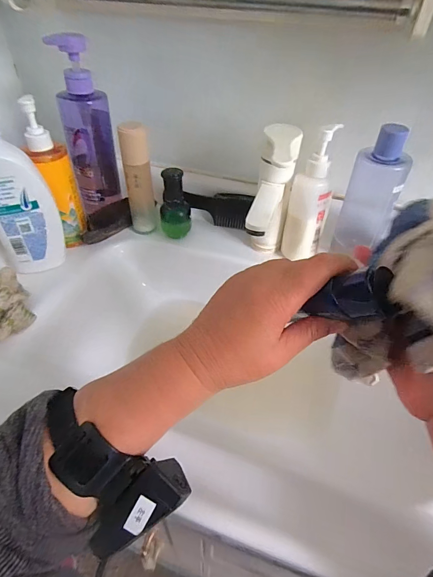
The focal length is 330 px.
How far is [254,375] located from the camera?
0.244m

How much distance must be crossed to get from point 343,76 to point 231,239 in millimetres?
290

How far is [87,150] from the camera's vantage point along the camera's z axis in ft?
1.620

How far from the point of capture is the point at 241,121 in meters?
0.531

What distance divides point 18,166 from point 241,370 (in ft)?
1.202

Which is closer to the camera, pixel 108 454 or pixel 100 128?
pixel 108 454

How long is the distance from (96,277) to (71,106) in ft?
0.782

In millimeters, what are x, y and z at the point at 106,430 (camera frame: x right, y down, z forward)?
(-74, 95, 224)

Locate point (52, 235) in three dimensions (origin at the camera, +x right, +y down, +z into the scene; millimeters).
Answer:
(-228, -74, 464)

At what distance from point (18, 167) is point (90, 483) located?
364 mm

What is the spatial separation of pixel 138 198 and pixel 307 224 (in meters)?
0.261

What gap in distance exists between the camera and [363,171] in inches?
16.20

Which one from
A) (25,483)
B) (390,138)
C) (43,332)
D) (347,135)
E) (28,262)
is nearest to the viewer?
(25,483)

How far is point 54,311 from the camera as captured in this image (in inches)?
17.38

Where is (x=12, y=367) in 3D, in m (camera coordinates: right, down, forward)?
(-0.237, 0.092, 0.388)

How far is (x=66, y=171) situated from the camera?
463 millimetres

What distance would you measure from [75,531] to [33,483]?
1.72 inches

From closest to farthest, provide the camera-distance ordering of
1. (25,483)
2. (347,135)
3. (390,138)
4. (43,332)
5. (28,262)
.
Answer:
(25,483) < (390,138) < (43,332) < (28,262) < (347,135)

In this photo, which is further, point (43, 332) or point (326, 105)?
point (326, 105)

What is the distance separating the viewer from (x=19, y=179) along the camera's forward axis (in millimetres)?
405

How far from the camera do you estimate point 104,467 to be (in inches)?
8.75

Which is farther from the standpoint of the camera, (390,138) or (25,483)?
(390,138)

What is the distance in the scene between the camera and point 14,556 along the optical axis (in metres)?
0.201
